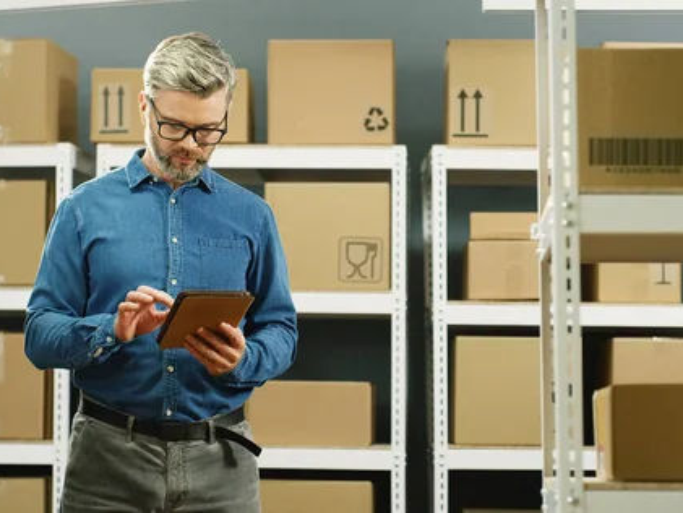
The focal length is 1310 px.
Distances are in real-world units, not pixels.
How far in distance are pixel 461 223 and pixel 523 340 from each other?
28.3 inches

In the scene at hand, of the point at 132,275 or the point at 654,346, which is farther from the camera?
the point at 654,346

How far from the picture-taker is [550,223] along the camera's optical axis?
1.97 metres

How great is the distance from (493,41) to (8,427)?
6.29ft

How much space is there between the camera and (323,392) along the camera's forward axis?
395 cm

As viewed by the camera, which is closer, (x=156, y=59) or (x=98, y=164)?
(x=156, y=59)

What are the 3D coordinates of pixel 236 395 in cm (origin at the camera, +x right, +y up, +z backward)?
(-19, -25, -233)

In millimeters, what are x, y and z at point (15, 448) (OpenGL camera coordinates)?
(-999, -589, -3998)

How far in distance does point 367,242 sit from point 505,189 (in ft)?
2.55

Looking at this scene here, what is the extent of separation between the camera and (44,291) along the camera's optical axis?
2286 millimetres

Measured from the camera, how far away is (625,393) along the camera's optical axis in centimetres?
194

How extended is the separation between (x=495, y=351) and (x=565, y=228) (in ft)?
7.00

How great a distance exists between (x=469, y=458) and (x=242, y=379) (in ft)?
6.02

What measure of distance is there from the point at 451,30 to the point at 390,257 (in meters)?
1.03

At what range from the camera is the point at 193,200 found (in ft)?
7.83

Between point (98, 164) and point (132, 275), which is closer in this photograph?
point (132, 275)

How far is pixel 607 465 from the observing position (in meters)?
1.97

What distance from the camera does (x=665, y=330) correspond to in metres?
4.30

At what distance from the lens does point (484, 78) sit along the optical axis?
406 cm

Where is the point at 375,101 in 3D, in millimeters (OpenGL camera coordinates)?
(105, 478, -4031)

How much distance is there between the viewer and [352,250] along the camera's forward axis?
398 centimetres
